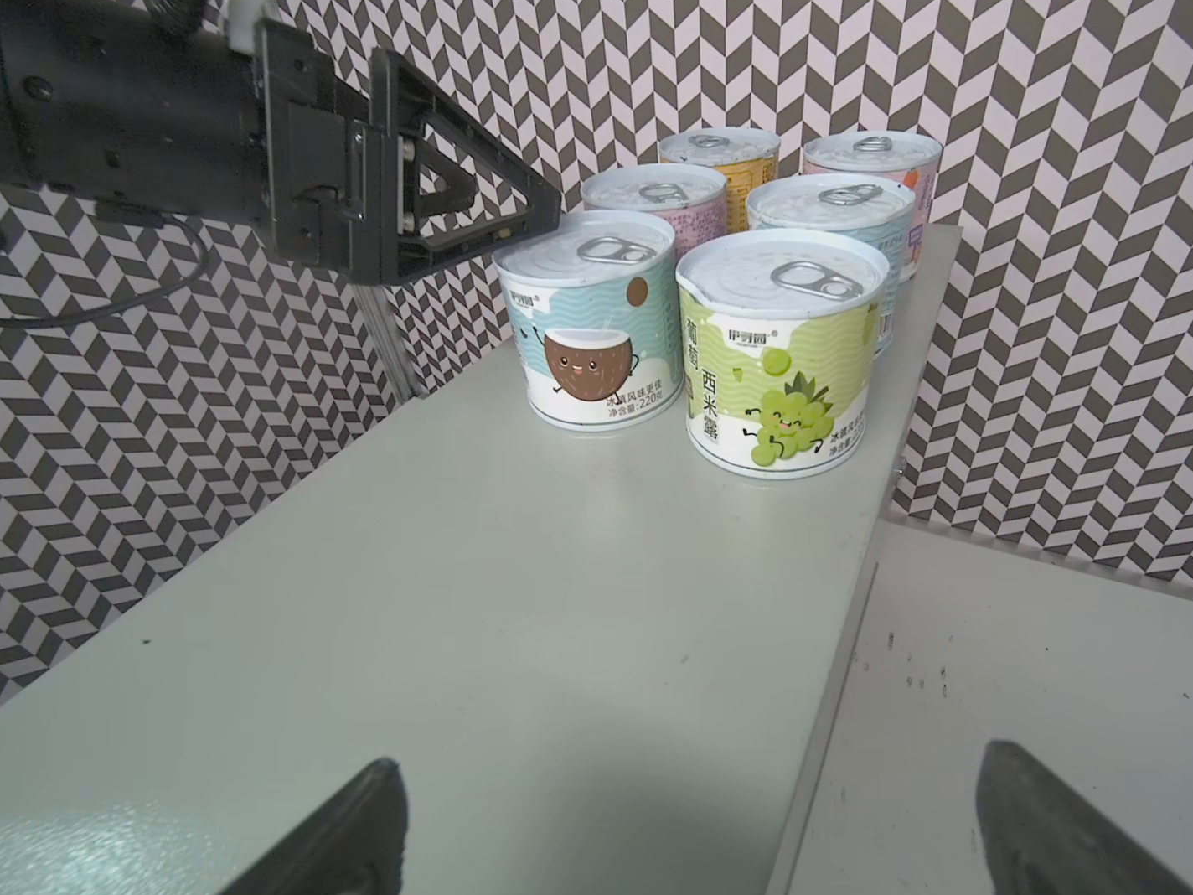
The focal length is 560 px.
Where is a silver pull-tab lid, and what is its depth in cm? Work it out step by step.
Pixel: (803, 274)
Endpoints: (776, 268), (864, 292)
Size in pixels = √((864 − 776)² + (292 − 268)²) = 91 px
Real size ≈ 3.1 cm
Depth = focal length × real size / size in pixels = 560 × 3.1 / 91 = 19.1 cm
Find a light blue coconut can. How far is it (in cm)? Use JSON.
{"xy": [853, 204], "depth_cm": 23.7}
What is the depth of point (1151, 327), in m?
0.464
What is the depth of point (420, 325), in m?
0.841
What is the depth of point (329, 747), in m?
0.141
